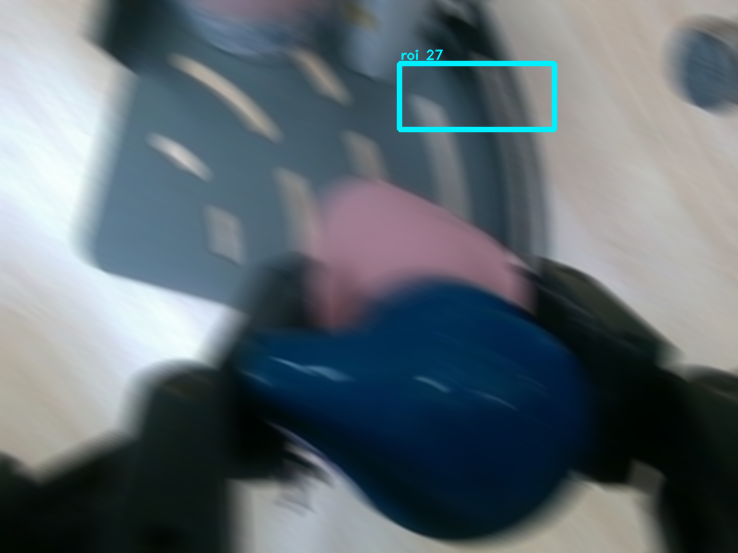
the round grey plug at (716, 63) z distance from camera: 0.277 m
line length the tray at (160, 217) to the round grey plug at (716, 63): 0.314 m
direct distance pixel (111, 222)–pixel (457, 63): 0.195 m
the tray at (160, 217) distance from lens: 0.254 m
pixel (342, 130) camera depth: 0.260 m
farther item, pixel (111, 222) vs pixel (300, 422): pixel (111, 222)
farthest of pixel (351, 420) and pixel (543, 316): pixel (543, 316)
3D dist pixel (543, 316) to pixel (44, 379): 0.256 m
